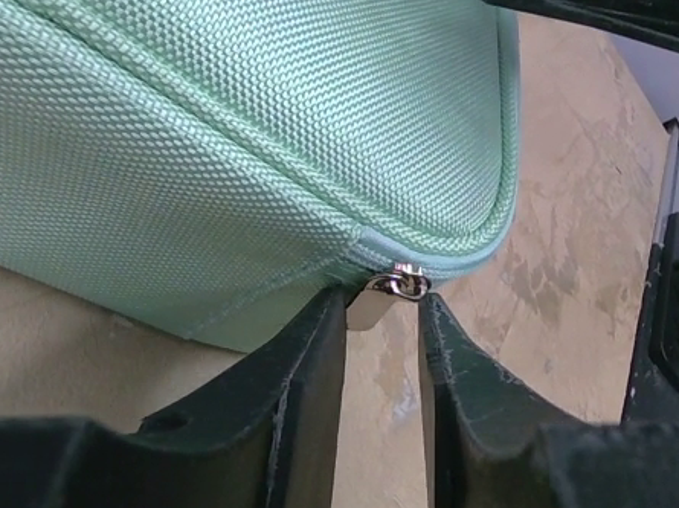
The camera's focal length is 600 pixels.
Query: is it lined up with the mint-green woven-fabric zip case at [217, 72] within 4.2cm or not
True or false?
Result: False.
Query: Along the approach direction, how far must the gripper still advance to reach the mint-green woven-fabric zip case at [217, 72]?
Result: 11mm.
